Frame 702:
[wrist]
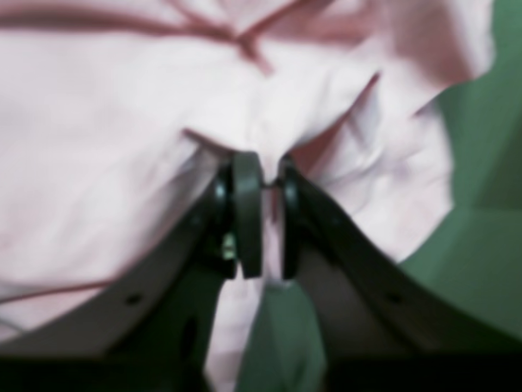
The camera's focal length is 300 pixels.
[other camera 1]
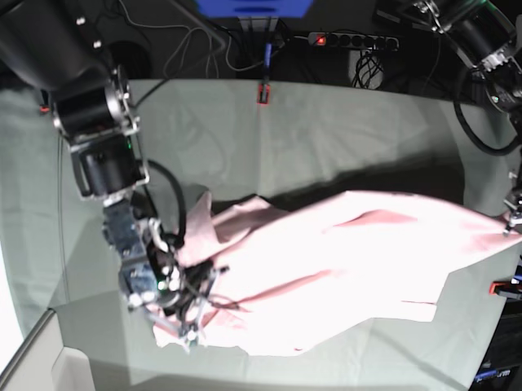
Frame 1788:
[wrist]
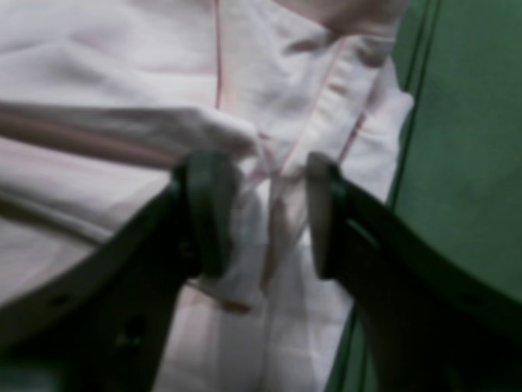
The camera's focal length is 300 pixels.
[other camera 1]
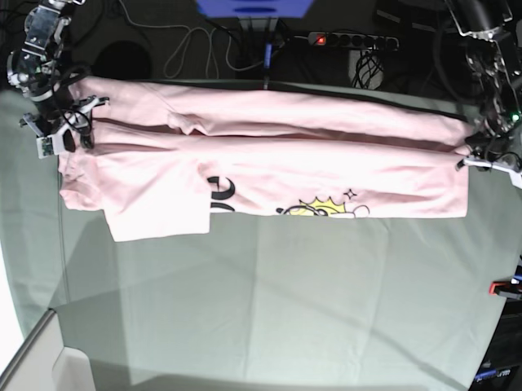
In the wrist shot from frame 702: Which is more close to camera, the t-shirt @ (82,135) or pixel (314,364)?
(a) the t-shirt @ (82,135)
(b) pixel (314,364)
(a)
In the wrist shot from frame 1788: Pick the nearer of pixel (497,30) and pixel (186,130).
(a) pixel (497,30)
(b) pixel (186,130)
(b)
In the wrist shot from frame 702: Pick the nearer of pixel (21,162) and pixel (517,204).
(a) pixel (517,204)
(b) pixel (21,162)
(b)
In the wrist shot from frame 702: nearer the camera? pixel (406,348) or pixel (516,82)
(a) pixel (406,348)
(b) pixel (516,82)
(a)
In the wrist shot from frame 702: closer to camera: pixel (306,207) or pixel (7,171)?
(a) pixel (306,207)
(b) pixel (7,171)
(a)
